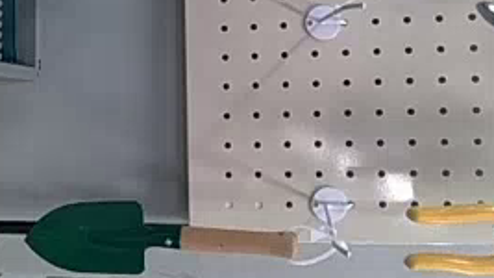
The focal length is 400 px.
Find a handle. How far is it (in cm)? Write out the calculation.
Pixel: (200, 240)
Edge pixels: (181, 239), (296, 245)
Apparent size = √((296 - 181)² + (245 - 239)²) = 115 px
Actual size ≈ 8.6 cm
Distance from the camera = focal length × actual size / apparent size = 400 × 8.6 / 115 = 29.9 cm
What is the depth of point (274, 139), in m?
0.388
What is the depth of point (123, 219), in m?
0.313
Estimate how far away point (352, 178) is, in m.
0.378
